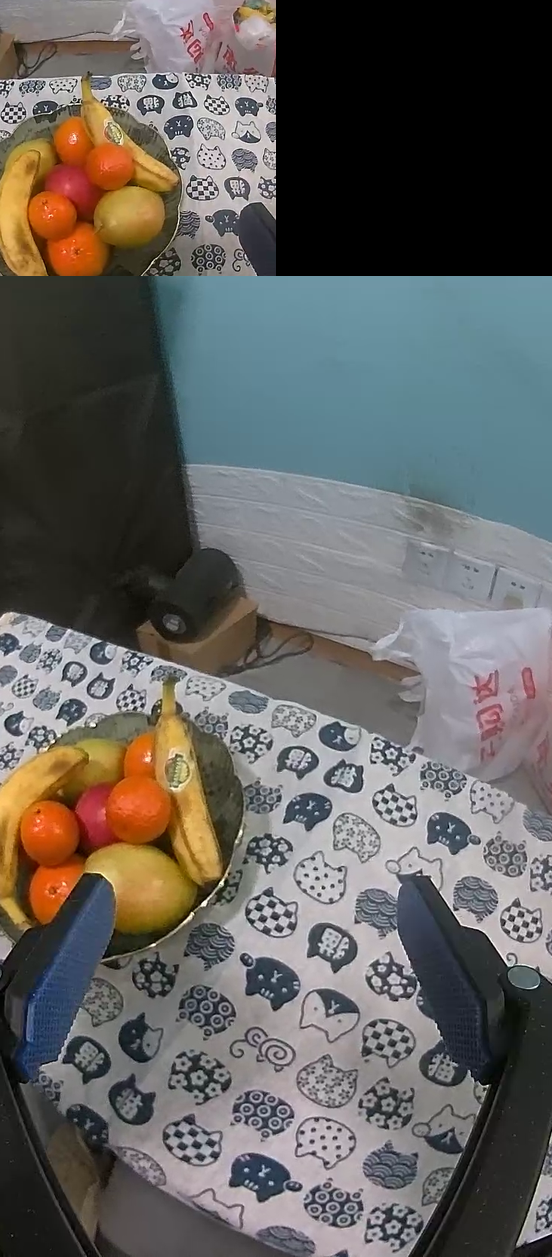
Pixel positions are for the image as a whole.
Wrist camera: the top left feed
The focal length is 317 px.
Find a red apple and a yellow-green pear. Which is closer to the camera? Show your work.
Red apple: pixel (70, 184), depth ~ 32.3 cm
Yellow-green pear: pixel (130, 215), depth ~ 28.9 cm
Compare the depths: 28.9 < 32.3
Closer: yellow-green pear
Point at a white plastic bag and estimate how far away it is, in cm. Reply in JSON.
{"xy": [178, 29], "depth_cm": 80.1}
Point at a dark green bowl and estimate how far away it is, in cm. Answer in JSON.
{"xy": [158, 138], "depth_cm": 36.4}
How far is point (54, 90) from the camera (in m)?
0.465
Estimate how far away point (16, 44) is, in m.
1.071
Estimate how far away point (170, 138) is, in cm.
41.1
